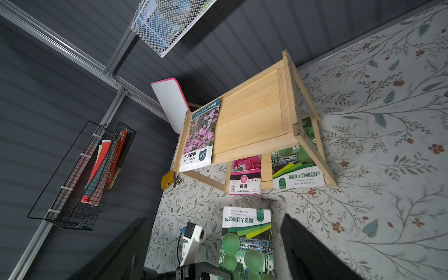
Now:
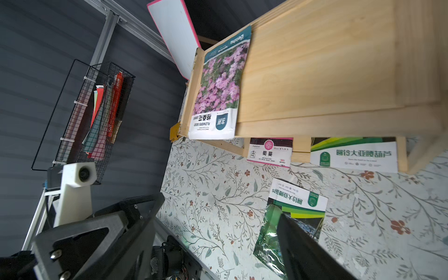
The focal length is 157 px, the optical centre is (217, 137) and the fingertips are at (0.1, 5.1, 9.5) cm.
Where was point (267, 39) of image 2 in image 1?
[228, 105]
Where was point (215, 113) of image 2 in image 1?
[198, 150]
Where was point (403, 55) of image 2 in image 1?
[282, 111]
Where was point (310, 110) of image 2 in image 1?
[250, 141]
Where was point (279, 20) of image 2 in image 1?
[234, 95]
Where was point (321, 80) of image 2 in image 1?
[254, 125]
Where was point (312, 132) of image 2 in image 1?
[252, 153]
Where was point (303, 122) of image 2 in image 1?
[247, 148]
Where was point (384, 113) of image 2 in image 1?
[279, 137]
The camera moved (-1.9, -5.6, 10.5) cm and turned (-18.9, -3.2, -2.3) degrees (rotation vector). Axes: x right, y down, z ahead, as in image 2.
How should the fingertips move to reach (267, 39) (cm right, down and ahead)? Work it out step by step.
Match in image 1: (228, 105)
Lens distortion: small
Corrected for the turn = (228, 105) rotated by (18.9, 3.2, 2.3) degrees = (242, 45)
Parallax in x = 242 - 267 = -25 px
Pixels from centre = 242 - 217 = 25 px
Depth = (focal length · move right - pixels from centre · move ahead) / parallax = (157 · (-1.9) - 25 · 10.5) / (-25) = (-298.3 - 262.5) / (-25) = -560.8 / (-25) = 22.4 cm
Right of the camera ≈ 7.2 cm
Down from the camera ≈ -13.1 cm
From the fingertips = (right, down, depth) - fingertips = (7.2, -13.1, 22.4) - (0.1, 5.1, 9.5) = (7.1, -18.2, 12.9) cm
Between the fingers? no
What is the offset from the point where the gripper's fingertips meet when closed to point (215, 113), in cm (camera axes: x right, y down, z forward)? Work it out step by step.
Match in image 1: (198, 150)
Lens distortion: small, but non-square pixels can throw off triangulation
Depth ≈ 25.2 cm
Right of the camera ≈ -0.3 cm
Down from the camera ≈ -3.6 cm
From the fingertips = (right, down, depth) - fingertips = (-0.3, -3.6, 25.2) - (0.1, 5.1, 9.5) = (-0.4, -8.7, 15.7) cm
Between the fingers? no
